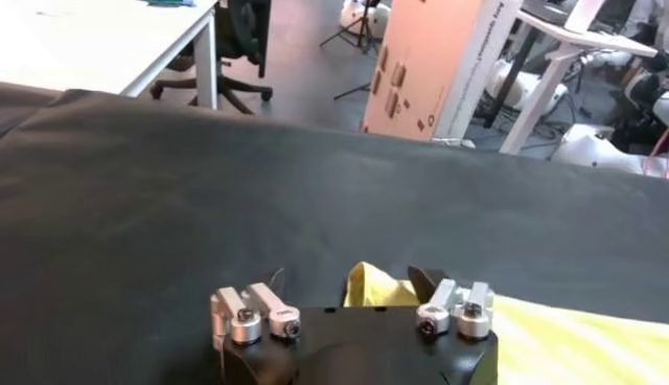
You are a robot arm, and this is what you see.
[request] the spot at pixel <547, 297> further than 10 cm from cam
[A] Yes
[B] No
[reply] A
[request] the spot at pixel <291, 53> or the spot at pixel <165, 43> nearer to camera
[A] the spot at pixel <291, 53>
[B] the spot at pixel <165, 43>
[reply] B
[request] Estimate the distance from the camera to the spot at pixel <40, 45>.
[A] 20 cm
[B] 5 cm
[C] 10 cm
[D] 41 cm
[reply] D
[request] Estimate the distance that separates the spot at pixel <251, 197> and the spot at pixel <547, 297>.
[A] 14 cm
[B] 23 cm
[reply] B
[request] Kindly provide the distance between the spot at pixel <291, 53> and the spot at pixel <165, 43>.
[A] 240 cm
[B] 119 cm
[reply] A
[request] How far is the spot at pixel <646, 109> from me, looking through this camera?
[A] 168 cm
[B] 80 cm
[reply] A
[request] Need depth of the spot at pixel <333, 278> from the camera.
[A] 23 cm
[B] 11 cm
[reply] A
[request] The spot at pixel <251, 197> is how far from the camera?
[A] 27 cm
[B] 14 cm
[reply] A
